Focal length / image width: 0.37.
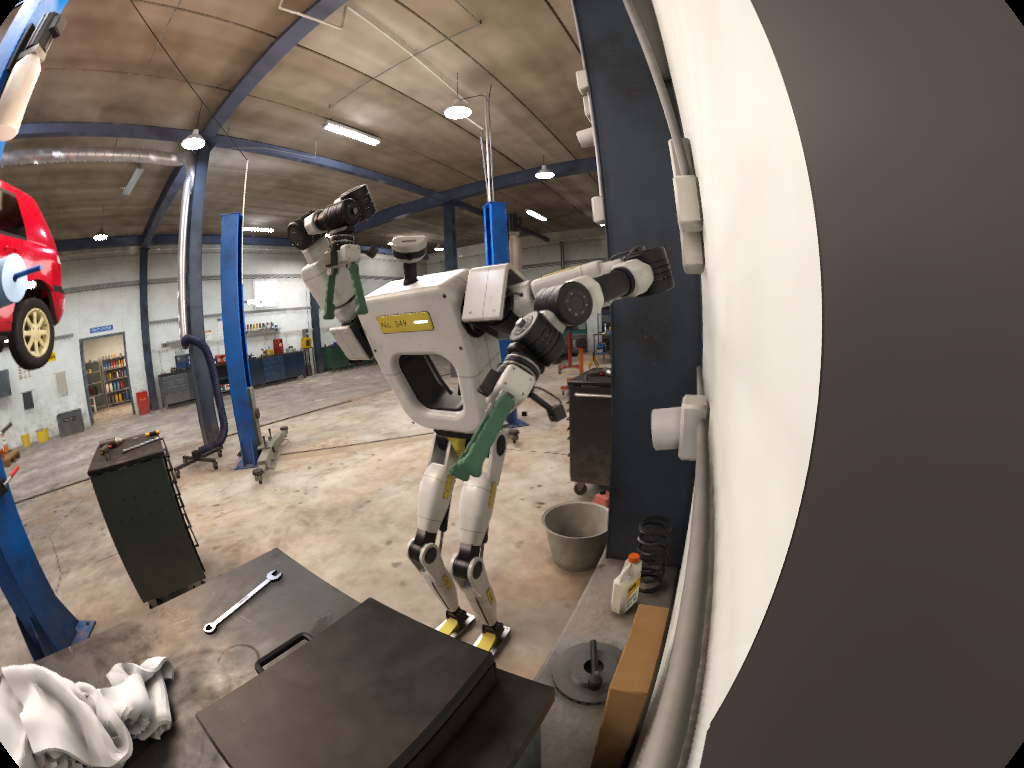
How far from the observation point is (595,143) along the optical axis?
1197 mm

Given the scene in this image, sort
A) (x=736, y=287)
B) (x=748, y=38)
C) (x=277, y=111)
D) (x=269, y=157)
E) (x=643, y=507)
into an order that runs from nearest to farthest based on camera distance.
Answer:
(x=748, y=38) < (x=736, y=287) < (x=643, y=507) < (x=277, y=111) < (x=269, y=157)

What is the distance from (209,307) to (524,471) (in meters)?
10.37

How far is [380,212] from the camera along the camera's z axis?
9.34 meters

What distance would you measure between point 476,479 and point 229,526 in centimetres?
236.2

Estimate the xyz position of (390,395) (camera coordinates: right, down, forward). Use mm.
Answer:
(-2382, 225, 7123)

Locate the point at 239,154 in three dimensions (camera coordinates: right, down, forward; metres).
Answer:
(-4.585, -3.862, 4.322)

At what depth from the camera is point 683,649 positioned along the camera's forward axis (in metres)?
0.15

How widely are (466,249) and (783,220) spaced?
54.564 feet

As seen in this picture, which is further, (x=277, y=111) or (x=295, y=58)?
(x=277, y=111)

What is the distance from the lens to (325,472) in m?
3.31

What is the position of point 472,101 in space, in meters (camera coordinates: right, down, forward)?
(-0.573, -4.097, 4.374)

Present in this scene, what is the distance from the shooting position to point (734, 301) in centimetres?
22.8

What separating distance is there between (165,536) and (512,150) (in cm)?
746.7

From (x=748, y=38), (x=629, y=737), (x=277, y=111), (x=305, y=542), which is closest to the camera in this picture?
(x=748, y=38)

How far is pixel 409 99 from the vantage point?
161.44 inches

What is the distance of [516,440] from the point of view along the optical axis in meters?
4.12

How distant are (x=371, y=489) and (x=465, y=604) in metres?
1.66

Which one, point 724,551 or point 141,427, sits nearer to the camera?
point 724,551

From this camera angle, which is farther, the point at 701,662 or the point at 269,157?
the point at 269,157

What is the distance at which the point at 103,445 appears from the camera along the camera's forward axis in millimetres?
1151

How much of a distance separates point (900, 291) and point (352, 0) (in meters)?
4.39

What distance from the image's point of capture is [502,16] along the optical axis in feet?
8.43
